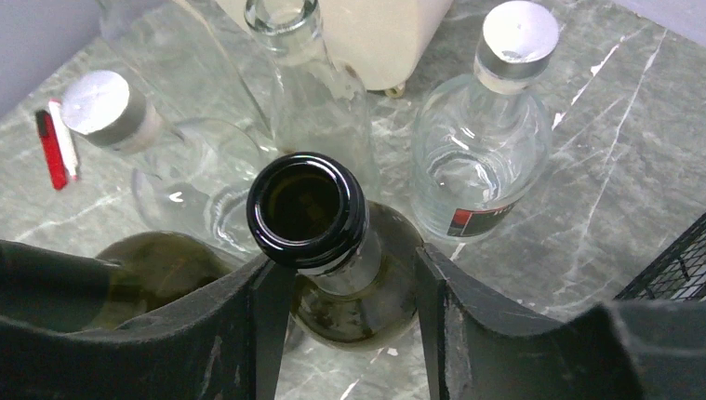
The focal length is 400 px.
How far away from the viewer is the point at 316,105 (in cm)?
20.2

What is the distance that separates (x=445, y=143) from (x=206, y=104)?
163 mm

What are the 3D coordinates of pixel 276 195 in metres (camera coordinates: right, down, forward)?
(-0.018, -0.001, 0.098)

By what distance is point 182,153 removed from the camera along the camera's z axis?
233 mm

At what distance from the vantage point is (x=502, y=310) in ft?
0.267

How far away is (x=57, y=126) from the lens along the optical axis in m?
0.466

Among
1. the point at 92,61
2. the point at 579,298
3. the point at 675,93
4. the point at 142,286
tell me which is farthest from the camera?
the point at 92,61

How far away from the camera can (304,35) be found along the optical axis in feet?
0.527

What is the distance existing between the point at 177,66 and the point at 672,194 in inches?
17.05

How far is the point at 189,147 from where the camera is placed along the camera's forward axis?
0.775ft

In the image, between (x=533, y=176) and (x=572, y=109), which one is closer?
(x=533, y=176)

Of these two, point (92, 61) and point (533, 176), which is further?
point (92, 61)

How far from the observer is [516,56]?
16.9cm

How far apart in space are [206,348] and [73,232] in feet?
1.461

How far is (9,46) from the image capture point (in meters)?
0.468

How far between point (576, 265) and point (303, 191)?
33.8 centimetres

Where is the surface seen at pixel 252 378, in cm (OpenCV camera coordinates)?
(-2.4, 4.2, 9.6)

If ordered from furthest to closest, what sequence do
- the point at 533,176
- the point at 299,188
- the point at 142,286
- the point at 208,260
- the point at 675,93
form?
the point at 675,93, the point at 533,176, the point at 208,260, the point at 142,286, the point at 299,188

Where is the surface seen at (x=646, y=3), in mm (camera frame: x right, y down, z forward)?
(317, -212, 418)

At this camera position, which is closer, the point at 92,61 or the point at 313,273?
the point at 313,273

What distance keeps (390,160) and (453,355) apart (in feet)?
1.123

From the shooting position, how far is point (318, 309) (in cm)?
17.8

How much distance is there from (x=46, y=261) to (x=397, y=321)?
133 millimetres
